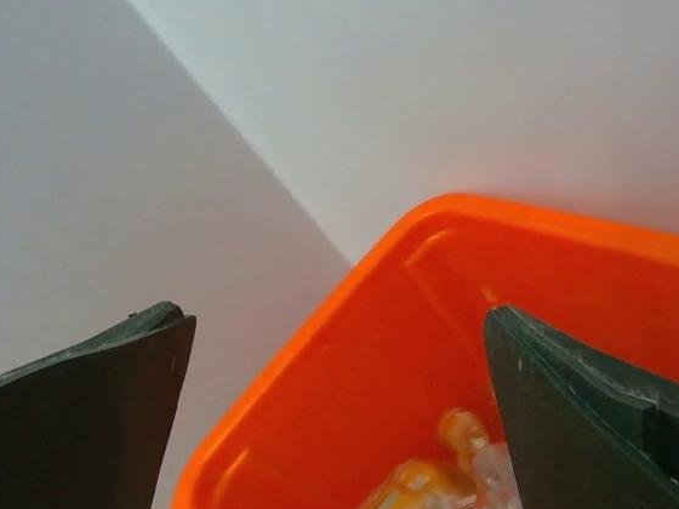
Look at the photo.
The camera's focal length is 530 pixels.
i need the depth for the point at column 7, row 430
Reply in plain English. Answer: The point at column 7, row 430 lies at roughly 7.0 centimetres from the camera.
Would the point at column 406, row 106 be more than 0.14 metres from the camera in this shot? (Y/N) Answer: Y
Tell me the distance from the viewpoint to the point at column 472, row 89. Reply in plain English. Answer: Seen from the camera, the point at column 472, row 89 lies at a depth of 29.8 centimetres.
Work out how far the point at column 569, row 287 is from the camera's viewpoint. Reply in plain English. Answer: From the viewpoint of this photo, the point at column 569, row 287 is 34.2 centimetres away.
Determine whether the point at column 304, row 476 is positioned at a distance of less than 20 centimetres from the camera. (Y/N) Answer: N
